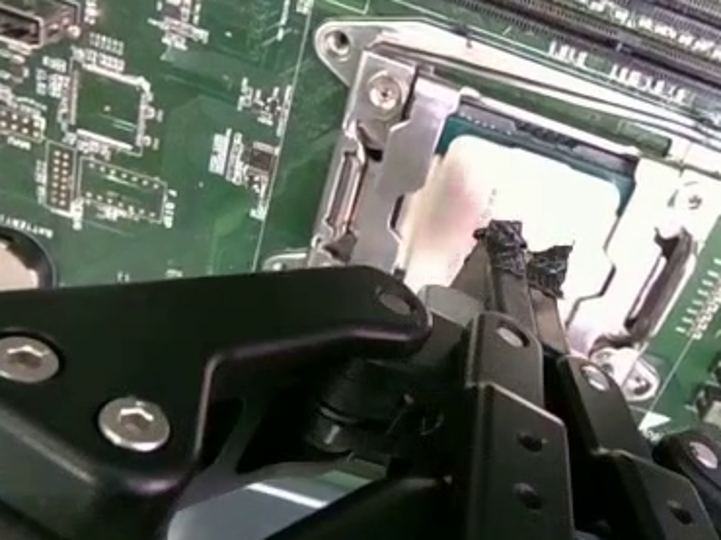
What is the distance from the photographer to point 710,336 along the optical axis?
0.592ft

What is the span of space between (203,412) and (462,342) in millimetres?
50

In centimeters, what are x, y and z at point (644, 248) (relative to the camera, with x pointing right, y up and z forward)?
(6.3, 0.5, 16.6)

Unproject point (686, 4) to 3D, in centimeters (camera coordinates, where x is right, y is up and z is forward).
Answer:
(6.3, 5.1, 14.8)

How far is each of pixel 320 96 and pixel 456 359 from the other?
78 millimetres

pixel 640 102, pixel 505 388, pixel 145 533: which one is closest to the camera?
pixel 145 533

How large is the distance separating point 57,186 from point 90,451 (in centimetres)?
13.5

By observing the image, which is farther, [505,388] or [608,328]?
[608,328]

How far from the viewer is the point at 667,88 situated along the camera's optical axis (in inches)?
6.13

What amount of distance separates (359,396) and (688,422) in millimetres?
124

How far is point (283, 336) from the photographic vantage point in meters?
0.095

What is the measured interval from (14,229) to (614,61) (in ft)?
0.478

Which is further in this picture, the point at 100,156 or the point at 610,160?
the point at 100,156

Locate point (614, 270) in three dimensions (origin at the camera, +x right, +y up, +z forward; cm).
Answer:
(5.7, 0.0, 17.0)

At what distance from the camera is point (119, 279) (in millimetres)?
201

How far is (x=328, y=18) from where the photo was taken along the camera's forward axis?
0.163 m

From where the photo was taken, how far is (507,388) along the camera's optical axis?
102 millimetres

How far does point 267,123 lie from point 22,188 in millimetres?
63

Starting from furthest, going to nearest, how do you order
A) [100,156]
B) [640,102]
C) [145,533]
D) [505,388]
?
[100,156]
[640,102]
[505,388]
[145,533]

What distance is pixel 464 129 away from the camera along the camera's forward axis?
16.3 centimetres

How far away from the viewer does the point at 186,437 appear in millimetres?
75

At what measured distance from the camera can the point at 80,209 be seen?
0.635ft

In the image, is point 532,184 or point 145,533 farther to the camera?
point 532,184
